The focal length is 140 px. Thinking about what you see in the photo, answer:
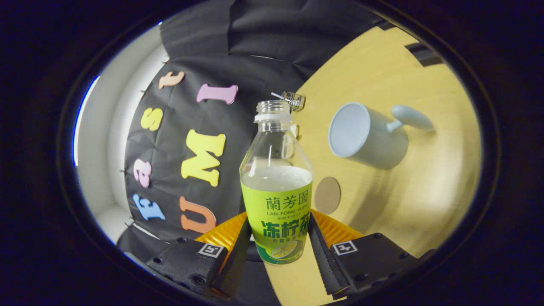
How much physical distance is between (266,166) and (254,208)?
0.041m

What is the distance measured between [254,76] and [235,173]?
2.309ft

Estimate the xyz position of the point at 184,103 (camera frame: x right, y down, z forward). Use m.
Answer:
(-0.610, -0.404, 0.689)

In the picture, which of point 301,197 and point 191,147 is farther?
point 191,147

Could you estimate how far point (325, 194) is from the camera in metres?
0.278

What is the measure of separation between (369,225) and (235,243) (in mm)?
178

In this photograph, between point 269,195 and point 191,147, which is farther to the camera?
point 191,147

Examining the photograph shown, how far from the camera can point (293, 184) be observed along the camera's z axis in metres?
0.096

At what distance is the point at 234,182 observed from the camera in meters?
0.744

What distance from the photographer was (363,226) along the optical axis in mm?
146

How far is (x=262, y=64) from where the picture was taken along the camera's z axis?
2.373 feet

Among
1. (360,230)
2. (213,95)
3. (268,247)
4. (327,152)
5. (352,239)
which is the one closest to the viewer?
(352,239)

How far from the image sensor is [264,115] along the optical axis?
0.106 metres

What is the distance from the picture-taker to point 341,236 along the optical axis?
79 millimetres

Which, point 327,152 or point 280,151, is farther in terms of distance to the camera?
point 327,152

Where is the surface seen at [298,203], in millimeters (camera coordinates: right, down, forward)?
(17, 43, 100)

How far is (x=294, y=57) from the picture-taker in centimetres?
70.0

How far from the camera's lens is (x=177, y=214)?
2.243 feet

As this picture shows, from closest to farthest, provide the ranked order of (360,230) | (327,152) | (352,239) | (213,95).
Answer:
1. (352,239)
2. (360,230)
3. (327,152)
4. (213,95)

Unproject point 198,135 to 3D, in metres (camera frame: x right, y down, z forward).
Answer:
(-0.466, -0.142, 0.717)

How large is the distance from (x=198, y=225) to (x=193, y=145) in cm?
61.9

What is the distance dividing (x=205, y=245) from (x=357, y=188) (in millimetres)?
222

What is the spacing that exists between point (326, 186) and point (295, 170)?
0.218 metres
